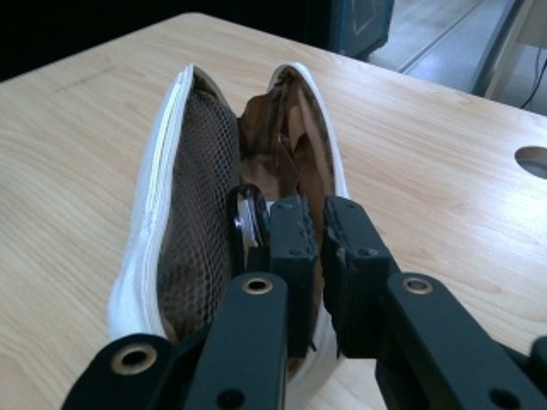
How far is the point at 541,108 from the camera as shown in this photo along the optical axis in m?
1.510

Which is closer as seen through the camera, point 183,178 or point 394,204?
point 183,178

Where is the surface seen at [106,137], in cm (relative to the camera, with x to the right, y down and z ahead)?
(-16.2, -6.6, 36.6)

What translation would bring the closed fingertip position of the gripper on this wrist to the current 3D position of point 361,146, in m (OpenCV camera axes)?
(0.072, -0.062, 0.238)

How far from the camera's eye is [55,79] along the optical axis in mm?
454

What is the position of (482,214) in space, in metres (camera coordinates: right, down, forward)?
(0.164, 0.007, 0.285)

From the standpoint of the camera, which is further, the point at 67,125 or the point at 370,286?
the point at 67,125

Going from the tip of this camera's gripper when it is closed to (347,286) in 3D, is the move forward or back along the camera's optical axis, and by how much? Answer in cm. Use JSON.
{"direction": "back", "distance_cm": 3.5}

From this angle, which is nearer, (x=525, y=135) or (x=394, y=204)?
(x=394, y=204)

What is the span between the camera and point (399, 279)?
73mm

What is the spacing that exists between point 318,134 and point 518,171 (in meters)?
0.232

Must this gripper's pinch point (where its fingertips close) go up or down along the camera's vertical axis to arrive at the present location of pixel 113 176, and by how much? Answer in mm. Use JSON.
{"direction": "up", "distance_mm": 31}

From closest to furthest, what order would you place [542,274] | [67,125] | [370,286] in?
[370,286] < [542,274] < [67,125]

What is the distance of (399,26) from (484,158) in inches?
86.82

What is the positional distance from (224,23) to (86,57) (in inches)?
8.14

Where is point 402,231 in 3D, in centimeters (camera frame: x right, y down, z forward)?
(9.7, 2.0, 27.5)

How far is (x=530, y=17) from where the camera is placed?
4.163ft

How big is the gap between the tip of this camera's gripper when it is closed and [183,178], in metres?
0.092

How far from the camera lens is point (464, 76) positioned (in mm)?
1773

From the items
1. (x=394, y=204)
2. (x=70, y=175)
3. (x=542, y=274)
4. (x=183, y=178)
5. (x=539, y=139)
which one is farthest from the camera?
(x=539, y=139)

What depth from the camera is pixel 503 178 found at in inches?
12.37

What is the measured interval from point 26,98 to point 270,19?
1.128m

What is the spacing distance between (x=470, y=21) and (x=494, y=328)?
262.2cm

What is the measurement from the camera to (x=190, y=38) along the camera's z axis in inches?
20.97

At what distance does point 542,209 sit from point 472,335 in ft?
0.968

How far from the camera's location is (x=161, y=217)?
0.477 feet

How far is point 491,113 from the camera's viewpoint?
0.385m
